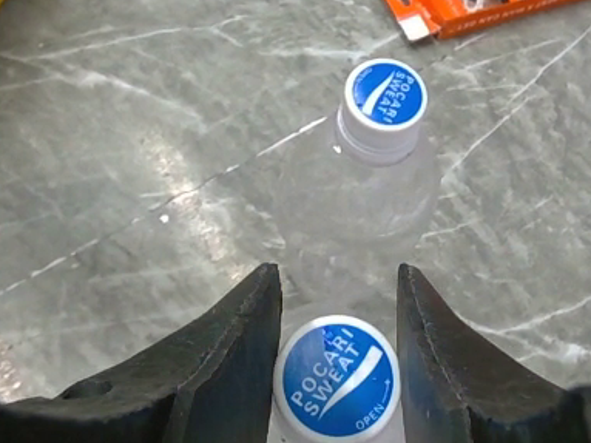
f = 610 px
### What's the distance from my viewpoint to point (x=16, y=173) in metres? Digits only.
0.419

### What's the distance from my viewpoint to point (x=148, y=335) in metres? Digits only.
0.384

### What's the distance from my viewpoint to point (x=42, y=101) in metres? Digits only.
0.439

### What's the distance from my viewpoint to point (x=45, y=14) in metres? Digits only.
0.464

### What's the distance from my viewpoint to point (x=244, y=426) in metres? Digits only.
0.100

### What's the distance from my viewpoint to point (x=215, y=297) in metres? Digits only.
0.393

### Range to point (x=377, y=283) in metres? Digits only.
0.399

